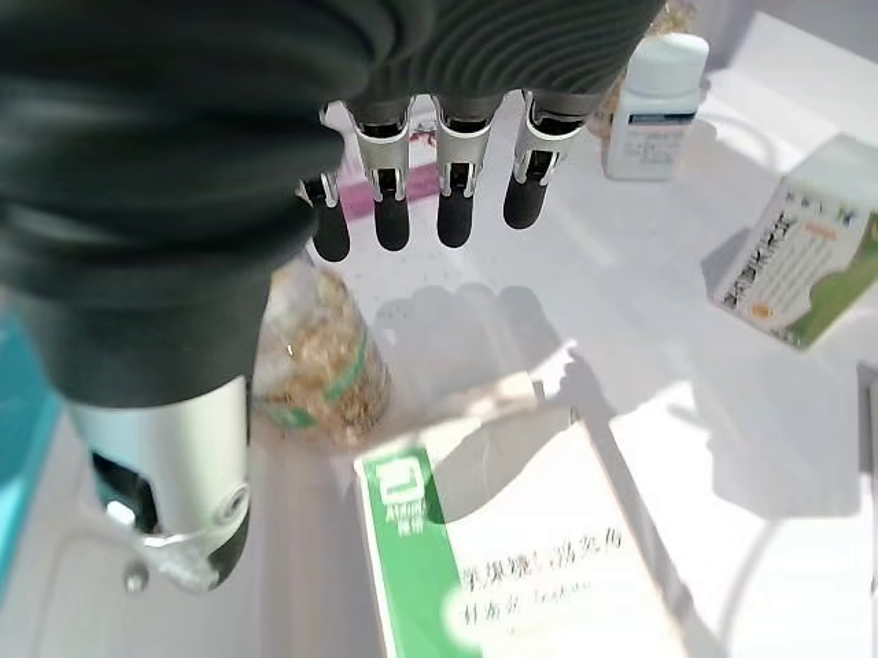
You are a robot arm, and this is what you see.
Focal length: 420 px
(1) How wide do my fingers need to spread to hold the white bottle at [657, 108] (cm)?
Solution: 4.1 cm
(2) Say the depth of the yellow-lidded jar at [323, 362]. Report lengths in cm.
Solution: 15.6 cm
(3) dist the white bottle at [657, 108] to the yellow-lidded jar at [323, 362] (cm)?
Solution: 22.7 cm
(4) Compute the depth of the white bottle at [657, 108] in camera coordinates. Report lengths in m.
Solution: 0.233 m
